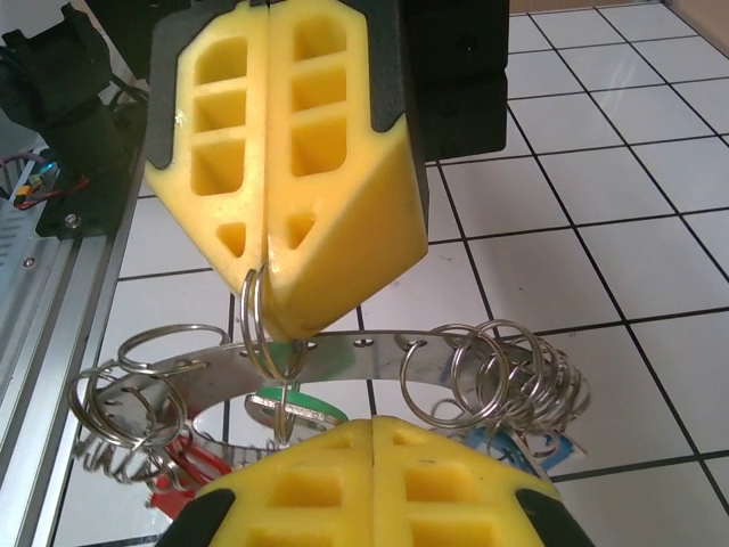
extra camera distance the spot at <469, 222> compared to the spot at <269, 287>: 33.1 centimetres
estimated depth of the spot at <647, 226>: 39.6 centimetres
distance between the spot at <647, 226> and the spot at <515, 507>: 41.7 centimetres
